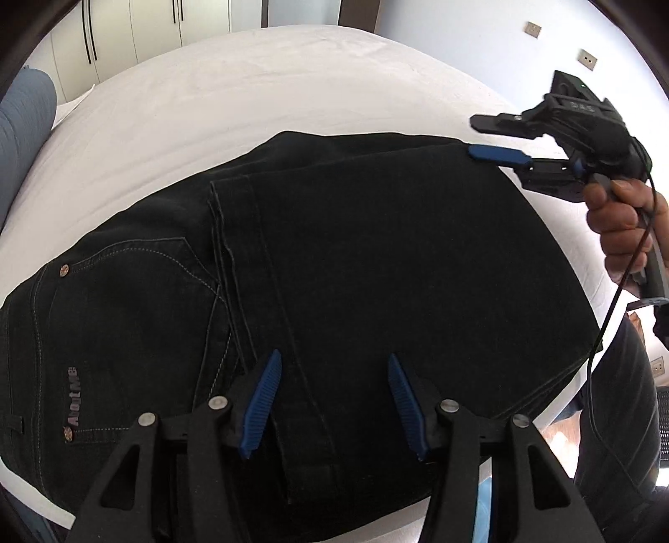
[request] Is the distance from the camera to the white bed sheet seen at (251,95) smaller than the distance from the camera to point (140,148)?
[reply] Nope.
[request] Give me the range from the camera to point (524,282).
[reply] Roughly 149 mm.
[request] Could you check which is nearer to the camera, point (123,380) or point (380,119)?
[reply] Point (123,380).
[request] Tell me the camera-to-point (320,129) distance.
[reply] Roughly 220 mm.
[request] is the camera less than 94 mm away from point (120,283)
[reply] Nope.
